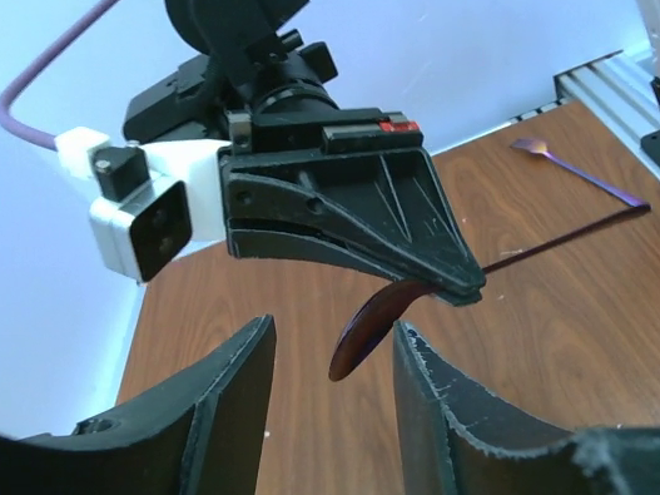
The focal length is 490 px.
Input: Which is nearer to us in this shot, point (159, 33) or point (401, 137)?
1: point (401, 137)
2: point (159, 33)
Output: 1
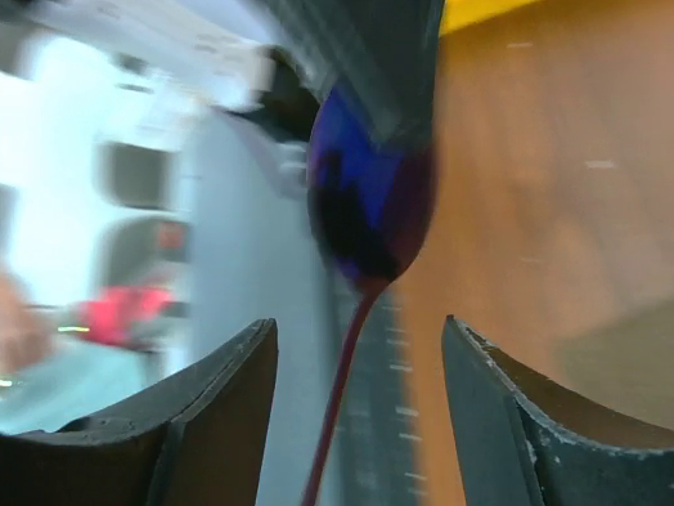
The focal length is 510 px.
Input: Which is nearer to us in this shot, point (73, 116) or point (174, 4)?
1: point (174, 4)
2: point (73, 116)
Output: 1
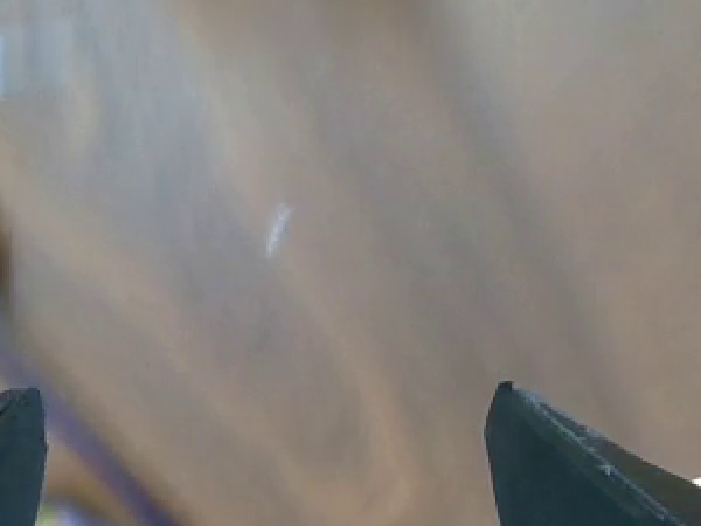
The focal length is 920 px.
Input: Which is nearer to us in this shot, point (199, 361) or point (421, 12)?
1: point (421, 12)
2: point (199, 361)
Output: 1
